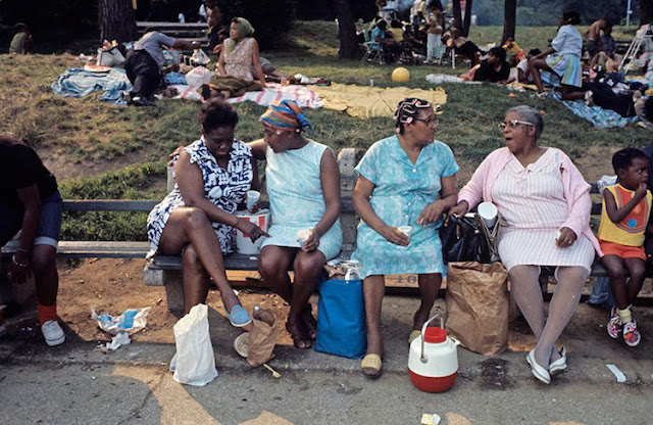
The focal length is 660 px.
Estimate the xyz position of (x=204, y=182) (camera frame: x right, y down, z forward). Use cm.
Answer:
(-77, -19, 418)

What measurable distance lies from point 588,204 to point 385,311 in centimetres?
152

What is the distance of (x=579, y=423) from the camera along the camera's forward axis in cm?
326

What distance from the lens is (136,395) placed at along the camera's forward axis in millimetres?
3529

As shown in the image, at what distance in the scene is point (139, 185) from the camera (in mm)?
6875

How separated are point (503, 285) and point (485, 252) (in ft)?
1.00

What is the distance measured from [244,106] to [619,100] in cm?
525

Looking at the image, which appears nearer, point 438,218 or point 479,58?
point 438,218

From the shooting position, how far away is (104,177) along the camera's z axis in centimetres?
690

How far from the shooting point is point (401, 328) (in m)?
4.32

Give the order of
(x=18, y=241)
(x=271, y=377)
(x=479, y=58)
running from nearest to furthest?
(x=271, y=377)
(x=18, y=241)
(x=479, y=58)

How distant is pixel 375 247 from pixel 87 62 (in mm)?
9556

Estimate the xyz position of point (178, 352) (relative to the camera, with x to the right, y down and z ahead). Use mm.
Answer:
(-811, 766, 3596)

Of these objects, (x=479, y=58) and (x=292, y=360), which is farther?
(x=479, y=58)

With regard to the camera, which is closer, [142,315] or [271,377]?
[271,377]

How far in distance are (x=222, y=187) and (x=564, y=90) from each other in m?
7.66

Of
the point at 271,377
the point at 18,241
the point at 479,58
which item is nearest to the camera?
the point at 271,377

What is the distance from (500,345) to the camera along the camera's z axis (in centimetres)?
387

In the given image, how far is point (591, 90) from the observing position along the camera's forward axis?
980 centimetres

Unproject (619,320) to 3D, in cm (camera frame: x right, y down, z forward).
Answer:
(182, 67, 409)

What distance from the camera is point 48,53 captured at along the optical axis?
15625 mm

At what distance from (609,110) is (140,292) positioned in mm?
7267

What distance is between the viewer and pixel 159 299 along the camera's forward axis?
15.9 feet
